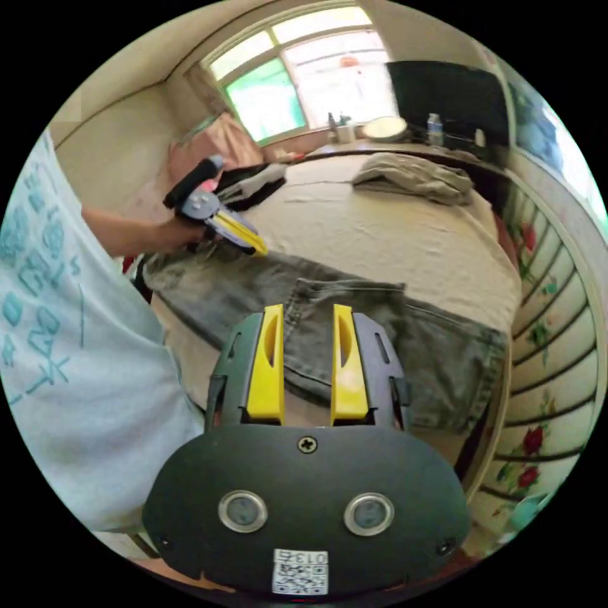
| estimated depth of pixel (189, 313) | 402 mm |
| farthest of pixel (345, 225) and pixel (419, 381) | pixel (345, 225) |
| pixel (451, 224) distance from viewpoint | 361 mm |
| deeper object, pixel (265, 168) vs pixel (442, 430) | pixel (265, 168) |
